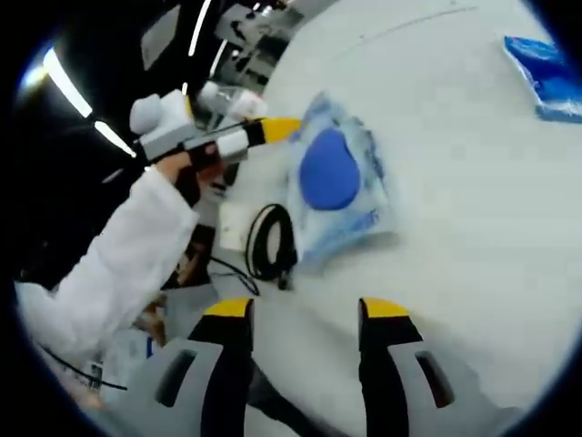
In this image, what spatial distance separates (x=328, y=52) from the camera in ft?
0.998

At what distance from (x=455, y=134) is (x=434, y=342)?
152 mm

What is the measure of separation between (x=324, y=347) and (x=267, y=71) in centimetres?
440.4

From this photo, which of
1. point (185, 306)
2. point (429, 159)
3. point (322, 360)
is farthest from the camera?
point (185, 306)

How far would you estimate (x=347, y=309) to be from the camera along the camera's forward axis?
15.1 centimetres

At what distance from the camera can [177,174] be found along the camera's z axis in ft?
0.596

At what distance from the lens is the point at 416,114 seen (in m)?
0.136

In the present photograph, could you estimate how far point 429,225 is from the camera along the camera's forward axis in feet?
0.374

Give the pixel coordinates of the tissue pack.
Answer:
(550, 68)

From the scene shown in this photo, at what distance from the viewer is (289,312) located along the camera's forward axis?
210mm

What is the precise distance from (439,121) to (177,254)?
0.315 meters

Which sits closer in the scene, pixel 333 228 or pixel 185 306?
pixel 333 228

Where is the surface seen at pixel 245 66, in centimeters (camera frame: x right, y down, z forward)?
(-122.3, -320.6, 318.8)

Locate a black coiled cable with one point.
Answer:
(273, 238)

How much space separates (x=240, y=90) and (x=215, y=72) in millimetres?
4817

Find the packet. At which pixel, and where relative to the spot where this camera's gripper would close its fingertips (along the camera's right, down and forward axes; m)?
(332, 173), offset (0.021, -0.097, 0.067)

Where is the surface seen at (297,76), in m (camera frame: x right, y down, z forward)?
(-0.008, -0.342, 0.396)

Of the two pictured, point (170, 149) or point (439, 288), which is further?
point (170, 149)

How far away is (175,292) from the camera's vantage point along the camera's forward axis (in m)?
0.439

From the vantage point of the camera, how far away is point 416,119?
13.5 centimetres
